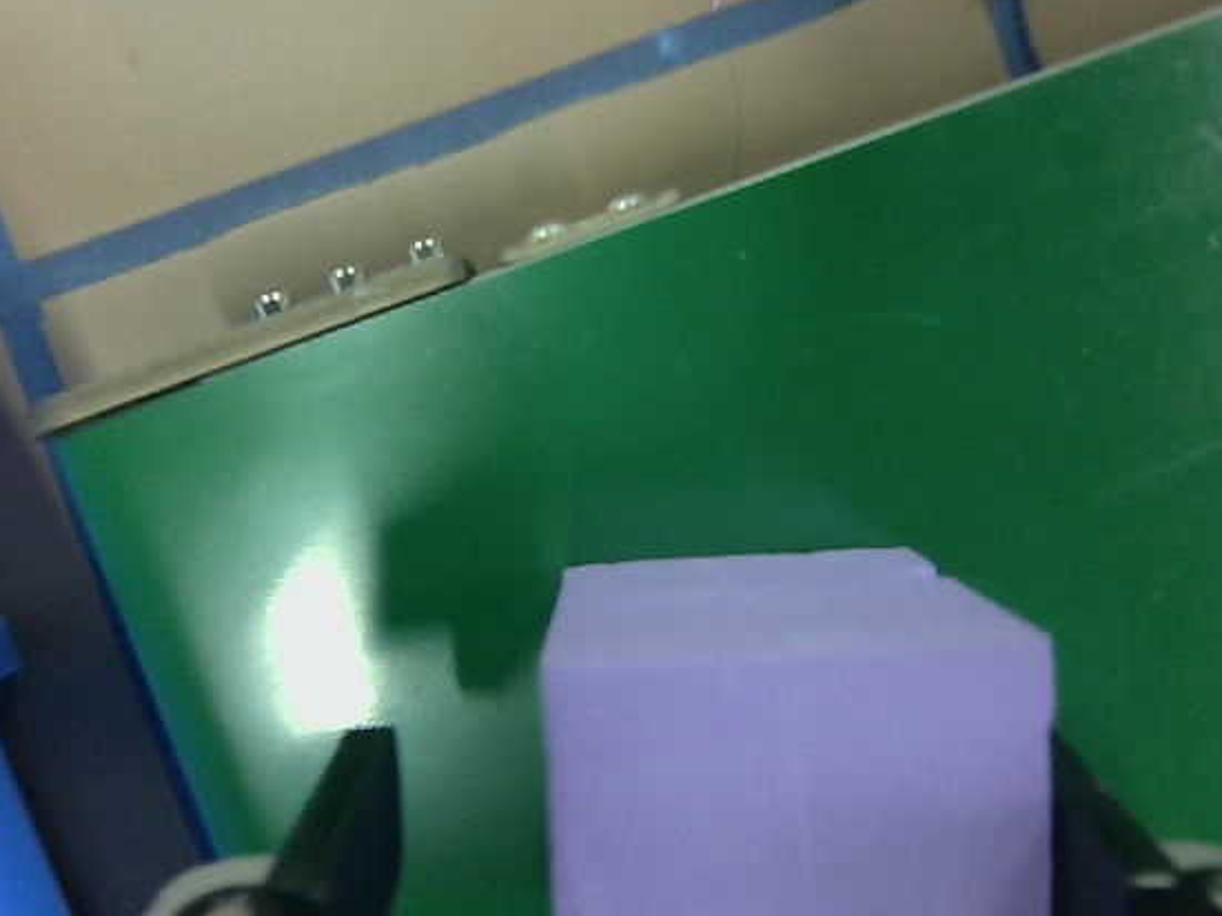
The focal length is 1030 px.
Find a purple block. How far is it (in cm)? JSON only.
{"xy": [803, 739], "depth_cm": 12.3}
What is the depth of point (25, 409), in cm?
24.3
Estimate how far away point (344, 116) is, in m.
0.237
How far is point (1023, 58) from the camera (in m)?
0.235
